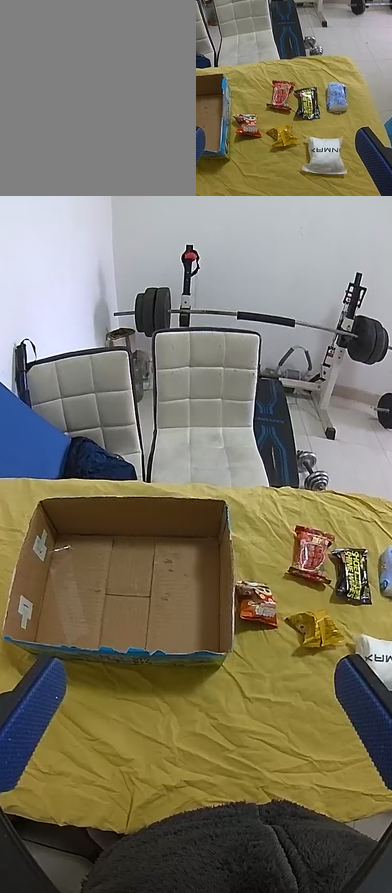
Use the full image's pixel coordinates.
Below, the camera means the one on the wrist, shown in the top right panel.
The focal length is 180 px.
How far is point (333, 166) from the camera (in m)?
0.43
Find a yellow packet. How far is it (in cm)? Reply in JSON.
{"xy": [283, 135], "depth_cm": 49.7}
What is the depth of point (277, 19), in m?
1.82
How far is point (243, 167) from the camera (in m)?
0.47
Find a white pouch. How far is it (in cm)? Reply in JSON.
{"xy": [325, 156], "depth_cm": 44.3}
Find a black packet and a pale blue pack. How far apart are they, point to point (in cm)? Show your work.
Black packet: pixel (307, 103), depth ≈ 59.1 cm
Pale blue pack: pixel (337, 97), depth ≈ 57.0 cm
Difference in the image plane ≈ 10.0 cm
Depth difference = 59.1 - 57.0 = 2.1 cm
Straight-line distance = √(difference in the image plane² + depth difference²) = √(10.0² + 2.1²) = 10.2 cm
